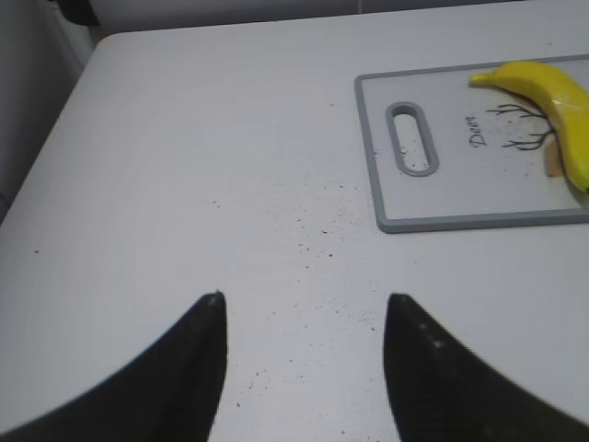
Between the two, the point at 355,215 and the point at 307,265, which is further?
the point at 355,215

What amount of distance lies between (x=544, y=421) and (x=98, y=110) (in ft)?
1.897

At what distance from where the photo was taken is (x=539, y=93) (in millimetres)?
456

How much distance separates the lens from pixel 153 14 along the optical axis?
0.680m

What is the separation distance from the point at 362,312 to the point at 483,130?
23.6 centimetres

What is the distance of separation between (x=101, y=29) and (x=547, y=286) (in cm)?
68.8

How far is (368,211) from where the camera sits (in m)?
0.417

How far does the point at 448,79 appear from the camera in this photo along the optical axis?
0.517m

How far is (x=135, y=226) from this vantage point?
43.1cm

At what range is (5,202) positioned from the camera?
0.505 metres

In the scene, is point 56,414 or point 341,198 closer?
point 56,414

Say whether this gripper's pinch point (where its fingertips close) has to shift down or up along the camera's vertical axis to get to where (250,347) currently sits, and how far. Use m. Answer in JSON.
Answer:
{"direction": "down", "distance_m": 0.074}

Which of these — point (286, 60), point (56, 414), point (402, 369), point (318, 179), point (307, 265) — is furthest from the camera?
point (286, 60)

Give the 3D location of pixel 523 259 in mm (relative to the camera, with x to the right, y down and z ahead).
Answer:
(184, 42, 372)

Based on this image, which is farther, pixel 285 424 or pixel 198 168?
pixel 198 168

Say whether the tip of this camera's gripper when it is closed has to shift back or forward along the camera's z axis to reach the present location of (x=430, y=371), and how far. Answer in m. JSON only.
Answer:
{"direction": "back", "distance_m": 0.035}

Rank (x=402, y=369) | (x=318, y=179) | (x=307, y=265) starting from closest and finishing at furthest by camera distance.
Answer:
(x=402, y=369), (x=307, y=265), (x=318, y=179)

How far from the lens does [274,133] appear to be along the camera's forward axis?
1.629 feet

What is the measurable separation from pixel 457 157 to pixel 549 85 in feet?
0.381

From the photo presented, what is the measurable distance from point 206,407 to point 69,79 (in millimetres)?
711

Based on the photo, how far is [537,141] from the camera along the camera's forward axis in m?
0.443

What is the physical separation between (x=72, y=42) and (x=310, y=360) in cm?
62.6

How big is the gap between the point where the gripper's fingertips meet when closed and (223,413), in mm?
233

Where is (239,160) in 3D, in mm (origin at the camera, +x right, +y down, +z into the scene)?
(-61, -49, 475)

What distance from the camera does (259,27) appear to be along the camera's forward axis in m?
0.640

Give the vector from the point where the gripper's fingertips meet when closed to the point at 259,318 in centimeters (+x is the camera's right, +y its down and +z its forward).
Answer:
(-3.3, 5.5, 23.9)

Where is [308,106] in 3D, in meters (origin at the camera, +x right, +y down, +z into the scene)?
(0.013, -0.117, 0.521)
